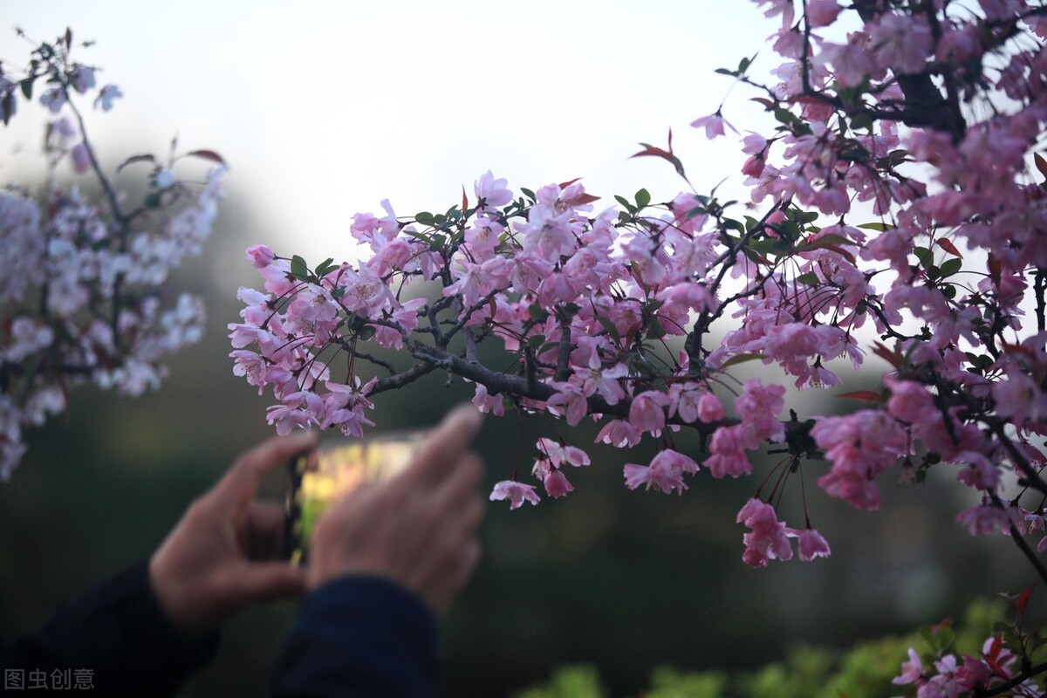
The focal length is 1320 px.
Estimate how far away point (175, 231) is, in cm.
91.0
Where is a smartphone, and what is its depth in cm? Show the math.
Pixel: (338, 479)
Opposite edges: (283, 529), (424, 431)
Size in the image = sqrt((424 - 283)^2 + (529 - 431)^2) = 172 px
True size: about 11.0 cm
Distance from the camera = focal length * true size / size in the image = 1320 * 11.0 / 172 = 84.4 cm
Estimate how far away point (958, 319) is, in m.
1.20
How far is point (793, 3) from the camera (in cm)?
122.1
